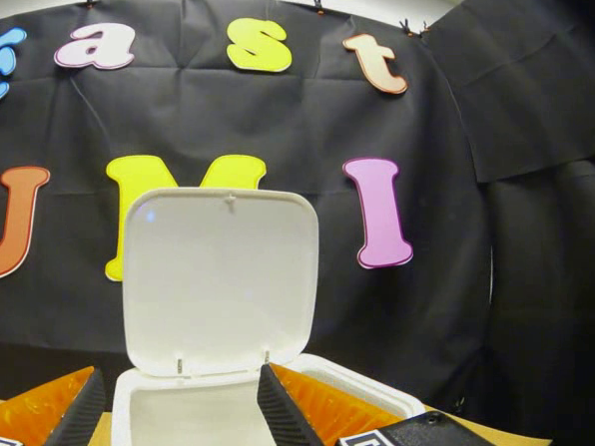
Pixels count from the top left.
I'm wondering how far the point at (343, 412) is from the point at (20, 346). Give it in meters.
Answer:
0.666
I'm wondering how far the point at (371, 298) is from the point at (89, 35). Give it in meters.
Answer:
1.076
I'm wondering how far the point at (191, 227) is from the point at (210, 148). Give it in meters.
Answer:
0.480
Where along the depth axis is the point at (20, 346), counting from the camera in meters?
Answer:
0.409
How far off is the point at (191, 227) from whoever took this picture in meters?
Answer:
0.260
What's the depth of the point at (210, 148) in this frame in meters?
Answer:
0.685
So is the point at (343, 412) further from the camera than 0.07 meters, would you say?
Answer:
yes
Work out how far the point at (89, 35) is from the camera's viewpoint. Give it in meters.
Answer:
0.592
